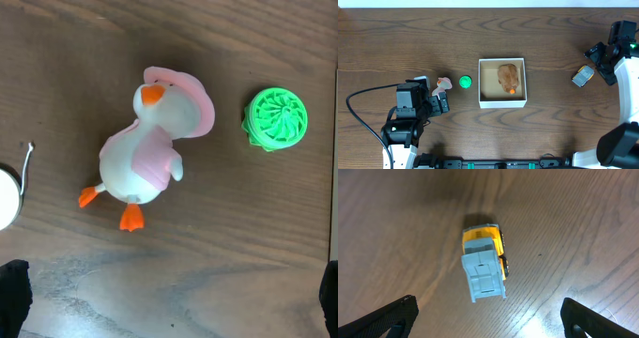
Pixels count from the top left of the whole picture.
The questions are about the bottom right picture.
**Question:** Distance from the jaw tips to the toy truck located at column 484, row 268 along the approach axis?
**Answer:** 0.093 m

